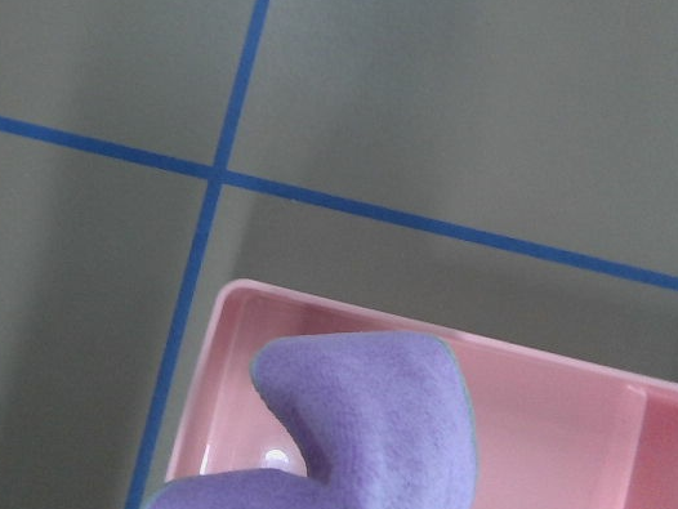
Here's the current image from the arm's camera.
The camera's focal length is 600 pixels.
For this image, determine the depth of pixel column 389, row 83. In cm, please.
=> 43 cm
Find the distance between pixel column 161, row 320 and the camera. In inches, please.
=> 16 in
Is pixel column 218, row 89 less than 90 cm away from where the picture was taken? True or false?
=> True
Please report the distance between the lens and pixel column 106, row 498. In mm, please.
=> 406 mm
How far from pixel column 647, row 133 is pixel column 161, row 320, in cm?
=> 38 cm
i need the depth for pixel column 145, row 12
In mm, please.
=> 413 mm
